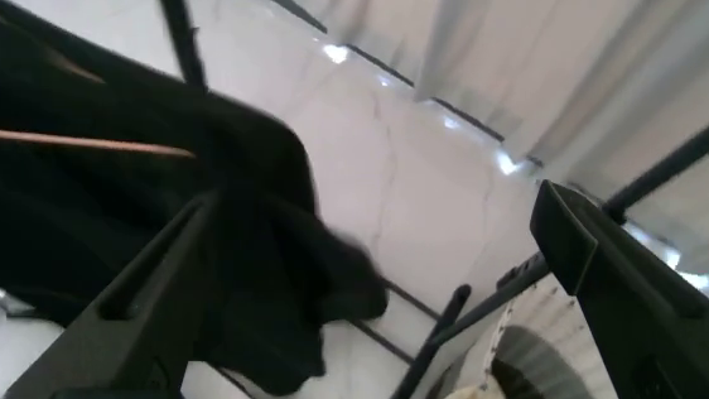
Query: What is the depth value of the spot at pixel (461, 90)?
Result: It's 58 in away.
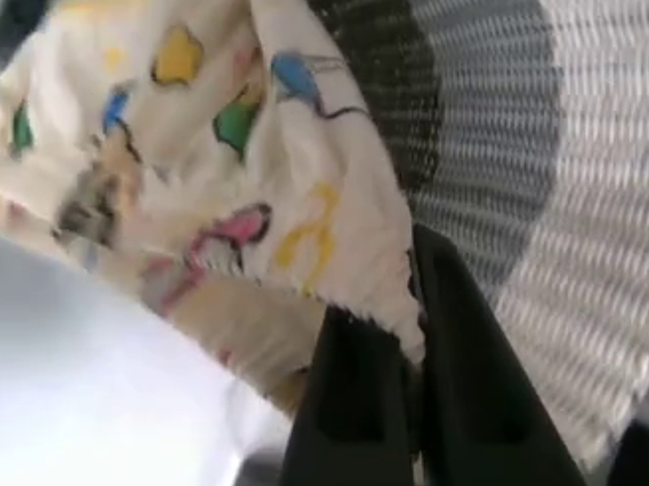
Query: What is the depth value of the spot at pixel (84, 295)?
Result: It's 26 in away.
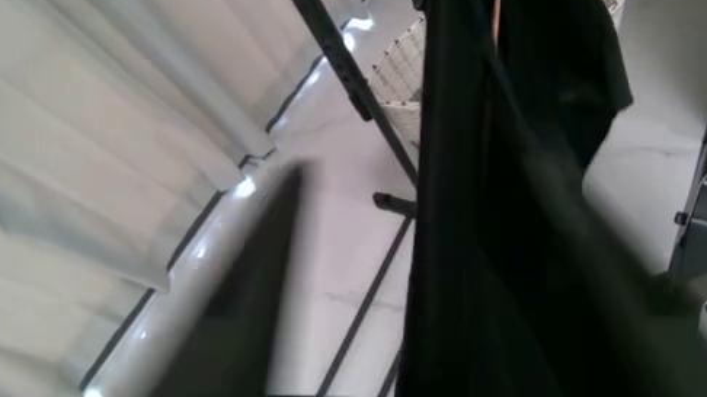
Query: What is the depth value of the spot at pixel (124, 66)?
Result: It's 50 in away.
